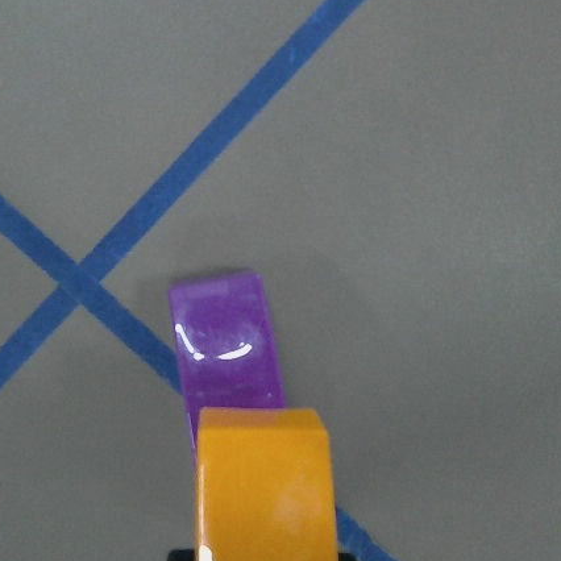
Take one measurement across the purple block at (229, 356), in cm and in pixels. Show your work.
Physical size ≈ 3.1 cm
Opposite edges: (178, 366), (275, 349)
Size in pixels = √((275 - 178)² + (366 - 349)²) = 98 px
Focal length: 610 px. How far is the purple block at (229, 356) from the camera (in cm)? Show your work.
Distance = focal length · physical size / size in pixels = 610 · 3.1 / 98 = 19.3 cm
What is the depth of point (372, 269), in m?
0.217
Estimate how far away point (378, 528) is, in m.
0.223
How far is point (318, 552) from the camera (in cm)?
13.3
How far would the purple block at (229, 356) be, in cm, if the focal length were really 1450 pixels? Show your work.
Distance = focal length · physical size / size in pixels = 1450 · 3.1 / 98 = 45.9 cm
